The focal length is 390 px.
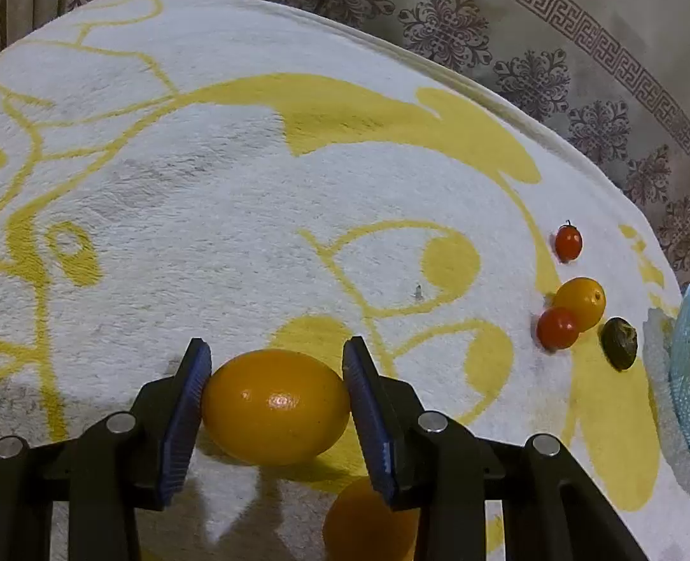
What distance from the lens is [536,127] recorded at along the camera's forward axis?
42.4cm

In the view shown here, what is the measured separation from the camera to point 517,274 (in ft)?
0.830

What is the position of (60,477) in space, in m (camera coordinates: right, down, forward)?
(-0.054, 0.042, 0.056)

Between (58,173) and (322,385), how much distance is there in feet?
0.498

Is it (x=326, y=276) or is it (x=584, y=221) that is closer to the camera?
(x=326, y=276)

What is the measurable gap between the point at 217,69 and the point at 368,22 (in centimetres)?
28.5

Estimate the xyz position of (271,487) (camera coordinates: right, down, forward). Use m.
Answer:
(-0.023, 0.073, 0.121)

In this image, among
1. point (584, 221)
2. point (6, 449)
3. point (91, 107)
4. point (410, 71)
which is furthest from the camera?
point (410, 71)

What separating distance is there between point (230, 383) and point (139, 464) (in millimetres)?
41

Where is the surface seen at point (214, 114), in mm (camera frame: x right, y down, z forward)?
(-74, -97, 204)

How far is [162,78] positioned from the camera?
0.206 m

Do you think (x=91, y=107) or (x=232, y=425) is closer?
(x=232, y=425)

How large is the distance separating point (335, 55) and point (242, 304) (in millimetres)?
273

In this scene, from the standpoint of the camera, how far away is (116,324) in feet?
0.413

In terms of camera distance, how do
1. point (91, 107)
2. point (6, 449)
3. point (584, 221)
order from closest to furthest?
1. point (6, 449)
2. point (91, 107)
3. point (584, 221)

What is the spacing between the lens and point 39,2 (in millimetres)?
276

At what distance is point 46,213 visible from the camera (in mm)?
127

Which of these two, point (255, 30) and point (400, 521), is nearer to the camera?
point (400, 521)

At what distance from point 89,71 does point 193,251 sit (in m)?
0.159

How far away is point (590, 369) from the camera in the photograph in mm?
236

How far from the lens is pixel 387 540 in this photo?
0.101 metres

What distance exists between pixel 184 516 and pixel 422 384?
0.114 m

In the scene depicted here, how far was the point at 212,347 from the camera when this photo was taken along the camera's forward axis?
13.9 cm
